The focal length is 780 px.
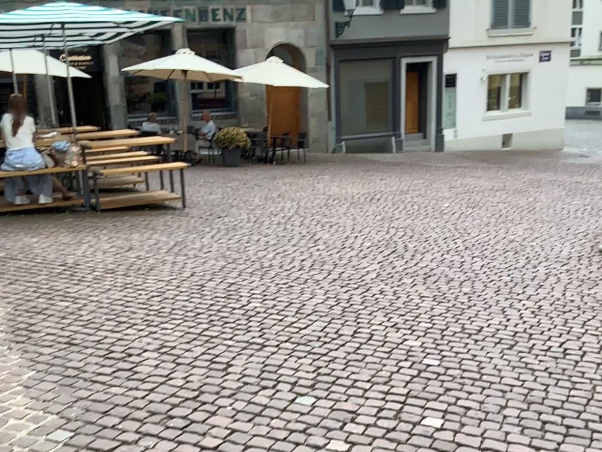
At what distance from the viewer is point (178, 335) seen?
490 centimetres

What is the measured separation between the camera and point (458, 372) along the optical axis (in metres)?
4.42

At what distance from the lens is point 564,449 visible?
11.2ft

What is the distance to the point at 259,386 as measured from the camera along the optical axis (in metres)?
4.11

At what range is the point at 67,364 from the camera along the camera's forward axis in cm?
431

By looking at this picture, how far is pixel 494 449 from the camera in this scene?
3.39m
